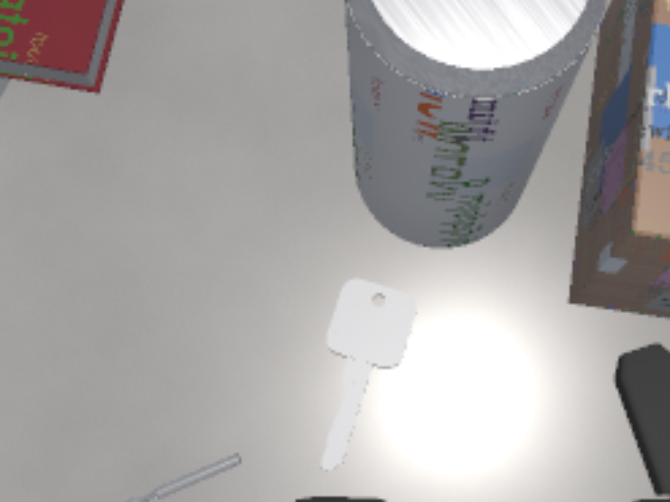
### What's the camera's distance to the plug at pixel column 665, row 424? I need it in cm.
31.1 cm

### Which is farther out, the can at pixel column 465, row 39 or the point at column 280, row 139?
The point at column 280, row 139

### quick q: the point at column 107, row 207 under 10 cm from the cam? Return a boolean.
False

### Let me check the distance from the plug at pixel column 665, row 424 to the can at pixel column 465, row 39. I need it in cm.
15.3 cm

